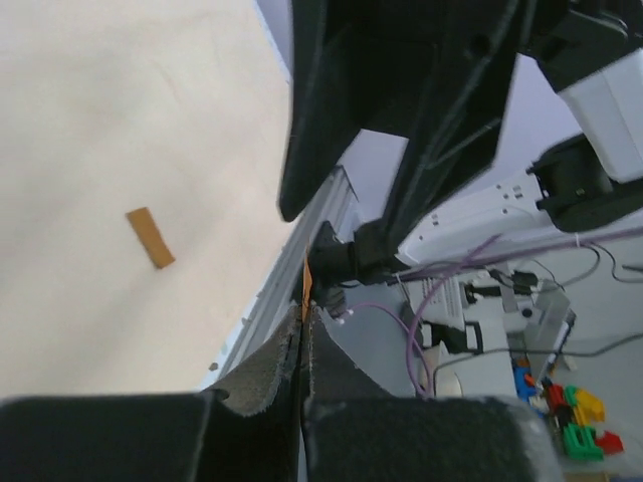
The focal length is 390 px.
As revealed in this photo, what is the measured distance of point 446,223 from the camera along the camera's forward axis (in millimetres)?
507

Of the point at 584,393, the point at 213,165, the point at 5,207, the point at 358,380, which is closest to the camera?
the point at 358,380

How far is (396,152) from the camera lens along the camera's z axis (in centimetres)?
81.1

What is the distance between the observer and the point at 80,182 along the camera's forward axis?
0.991 feet

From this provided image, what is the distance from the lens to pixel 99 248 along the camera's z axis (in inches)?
11.97

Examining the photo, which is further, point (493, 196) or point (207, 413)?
point (493, 196)

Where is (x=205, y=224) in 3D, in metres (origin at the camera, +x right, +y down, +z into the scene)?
(-0.132, -0.021, 0.421)

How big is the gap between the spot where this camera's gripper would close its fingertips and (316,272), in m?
0.470

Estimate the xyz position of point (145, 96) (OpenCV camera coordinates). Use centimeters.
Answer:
(-18.0, -14.5, 38.2)

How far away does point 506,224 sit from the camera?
47.0 cm

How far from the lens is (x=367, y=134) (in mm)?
799

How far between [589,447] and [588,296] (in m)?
0.916

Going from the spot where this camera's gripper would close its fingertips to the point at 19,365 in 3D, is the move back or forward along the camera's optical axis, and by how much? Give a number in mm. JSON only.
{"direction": "forward", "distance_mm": 91}

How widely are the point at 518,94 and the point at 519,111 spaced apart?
30 mm

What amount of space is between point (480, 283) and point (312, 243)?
1.112 metres

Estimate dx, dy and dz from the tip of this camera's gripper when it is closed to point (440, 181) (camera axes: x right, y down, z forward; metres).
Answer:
(0.058, -0.052, 0.023)

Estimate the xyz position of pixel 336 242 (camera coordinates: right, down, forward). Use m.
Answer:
(0.015, -0.003, 0.714)

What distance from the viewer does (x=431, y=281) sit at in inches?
42.18

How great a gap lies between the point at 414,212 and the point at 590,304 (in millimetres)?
2873

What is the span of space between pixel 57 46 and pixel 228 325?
11.44 inches

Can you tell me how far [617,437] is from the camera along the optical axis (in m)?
2.369

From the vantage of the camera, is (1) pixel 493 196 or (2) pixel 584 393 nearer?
(1) pixel 493 196

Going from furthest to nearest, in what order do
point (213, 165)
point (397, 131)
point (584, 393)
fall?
point (584, 393) → point (213, 165) → point (397, 131)

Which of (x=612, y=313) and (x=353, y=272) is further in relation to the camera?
(x=612, y=313)

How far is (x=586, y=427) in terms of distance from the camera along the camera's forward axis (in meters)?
2.440

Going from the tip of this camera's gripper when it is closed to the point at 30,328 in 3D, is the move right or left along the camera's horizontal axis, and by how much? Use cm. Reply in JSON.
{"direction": "left", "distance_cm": 18.3}

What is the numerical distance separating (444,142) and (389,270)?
16.52 inches
